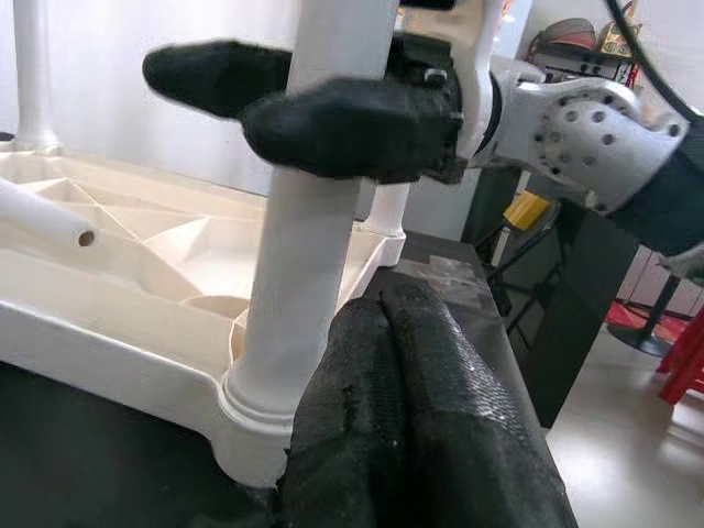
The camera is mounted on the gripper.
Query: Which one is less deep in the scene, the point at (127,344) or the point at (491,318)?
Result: The point at (127,344).
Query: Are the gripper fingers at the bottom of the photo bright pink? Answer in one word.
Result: No
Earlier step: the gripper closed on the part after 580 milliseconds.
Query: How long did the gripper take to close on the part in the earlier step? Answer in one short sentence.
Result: It took 580 milliseconds.
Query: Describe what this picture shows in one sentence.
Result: Black robotic gripper fingers are around a white leg of an upturned cream plastic piece of furniture on a black surface, with another robot arm part and a room in the background.
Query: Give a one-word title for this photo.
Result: Assembly
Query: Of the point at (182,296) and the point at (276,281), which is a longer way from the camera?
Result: The point at (182,296).
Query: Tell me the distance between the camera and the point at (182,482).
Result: 19.5 cm.
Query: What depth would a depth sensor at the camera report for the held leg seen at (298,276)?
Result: 18.5 cm.
